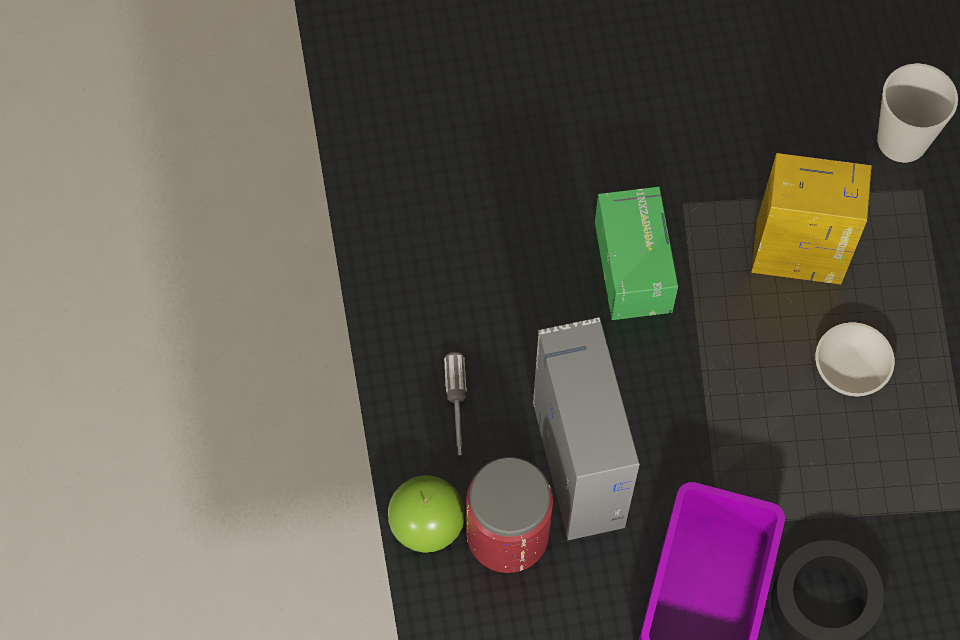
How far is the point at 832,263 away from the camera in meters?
2.290

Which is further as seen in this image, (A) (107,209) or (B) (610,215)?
(A) (107,209)

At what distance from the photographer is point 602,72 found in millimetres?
2439

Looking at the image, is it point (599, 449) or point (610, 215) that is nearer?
point (599, 449)

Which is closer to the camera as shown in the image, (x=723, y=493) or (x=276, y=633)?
(x=723, y=493)

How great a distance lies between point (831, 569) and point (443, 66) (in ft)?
2.383

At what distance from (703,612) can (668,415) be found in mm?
220

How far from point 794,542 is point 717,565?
3.41 inches

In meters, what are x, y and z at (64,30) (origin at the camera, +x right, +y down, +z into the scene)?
(-0.697, -0.486, 3.546)

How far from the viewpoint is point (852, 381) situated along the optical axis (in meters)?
2.289

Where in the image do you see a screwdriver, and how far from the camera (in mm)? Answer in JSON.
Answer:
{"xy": [456, 389], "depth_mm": 2267}

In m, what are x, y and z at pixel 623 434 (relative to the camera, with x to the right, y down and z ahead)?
(0.139, 0.111, 2.046)

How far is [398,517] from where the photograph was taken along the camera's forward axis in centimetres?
216.9

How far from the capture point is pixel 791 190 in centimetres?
219.5

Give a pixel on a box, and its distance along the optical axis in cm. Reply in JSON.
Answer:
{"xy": [584, 428], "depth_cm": 204.9}

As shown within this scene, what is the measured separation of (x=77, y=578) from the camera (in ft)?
10.444

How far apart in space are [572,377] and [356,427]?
124.6 cm

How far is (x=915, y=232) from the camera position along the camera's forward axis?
92.99 inches

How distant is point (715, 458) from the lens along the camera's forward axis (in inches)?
88.94
